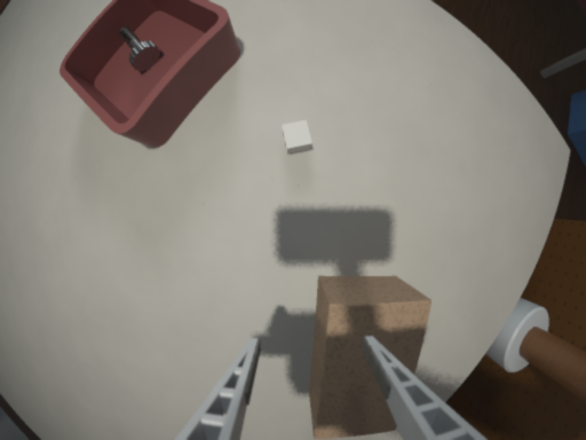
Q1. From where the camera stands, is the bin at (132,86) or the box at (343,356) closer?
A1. the box

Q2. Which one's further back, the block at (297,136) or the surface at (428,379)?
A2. the surface at (428,379)

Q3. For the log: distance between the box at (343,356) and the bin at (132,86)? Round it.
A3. approx. 29 cm

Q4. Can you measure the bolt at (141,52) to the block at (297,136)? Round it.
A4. approx. 16 cm

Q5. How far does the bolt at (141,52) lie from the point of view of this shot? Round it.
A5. approx. 16 cm

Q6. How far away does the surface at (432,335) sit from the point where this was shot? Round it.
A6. approx. 21 cm

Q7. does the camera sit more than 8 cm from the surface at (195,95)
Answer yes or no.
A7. yes

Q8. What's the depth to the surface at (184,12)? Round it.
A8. approx. 16 cm

